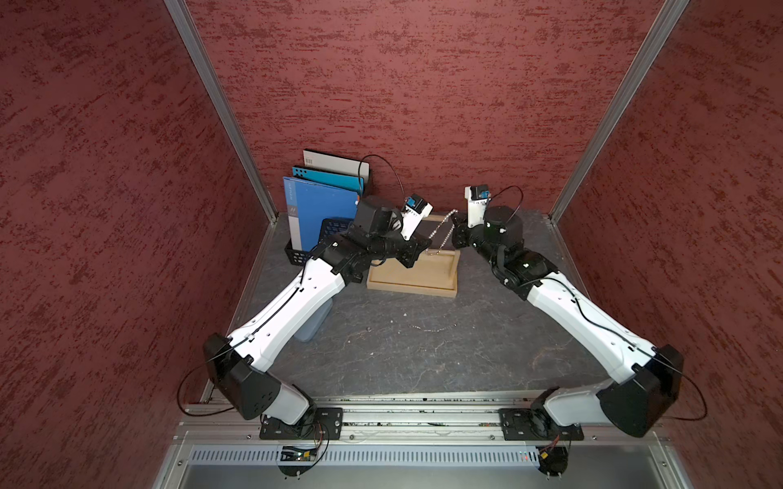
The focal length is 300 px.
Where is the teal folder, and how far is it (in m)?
(342, 181), 0.948 m
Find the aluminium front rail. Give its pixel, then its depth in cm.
(441, 441), 74.7 cm
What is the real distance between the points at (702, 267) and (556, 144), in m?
0.552
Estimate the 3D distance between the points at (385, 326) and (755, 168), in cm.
90.6
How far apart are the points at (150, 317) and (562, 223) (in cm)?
139.2
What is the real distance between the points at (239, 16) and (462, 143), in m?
0.711
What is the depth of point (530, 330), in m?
0.925
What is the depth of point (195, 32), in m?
0.756
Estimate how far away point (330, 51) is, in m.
0.792
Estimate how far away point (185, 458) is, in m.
0.711
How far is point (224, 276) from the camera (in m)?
0.930
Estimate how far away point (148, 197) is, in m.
0.656
